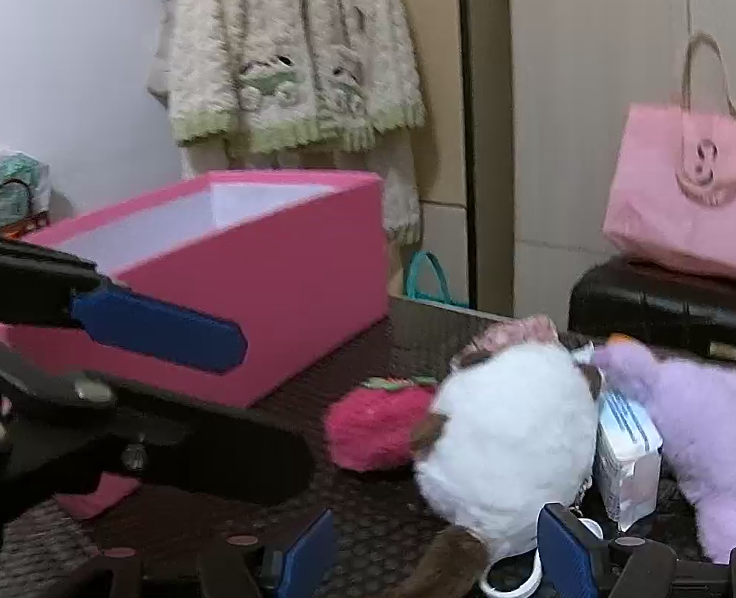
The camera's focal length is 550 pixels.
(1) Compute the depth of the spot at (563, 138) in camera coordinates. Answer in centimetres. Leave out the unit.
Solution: 100.4
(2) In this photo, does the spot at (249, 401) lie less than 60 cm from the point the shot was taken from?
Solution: Yes
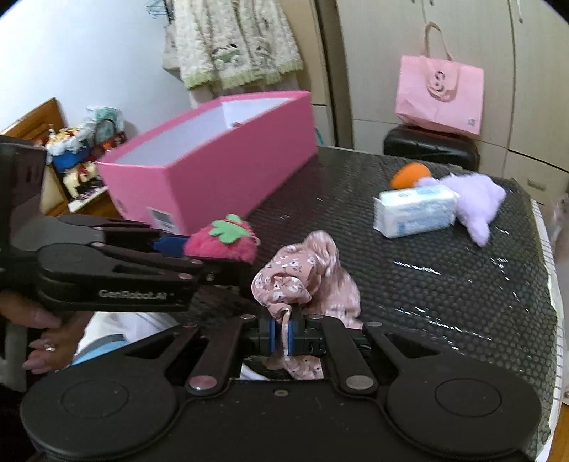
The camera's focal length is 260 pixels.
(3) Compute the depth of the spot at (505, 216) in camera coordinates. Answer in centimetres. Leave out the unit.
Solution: 24.0
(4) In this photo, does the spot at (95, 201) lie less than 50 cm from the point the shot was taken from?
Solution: No
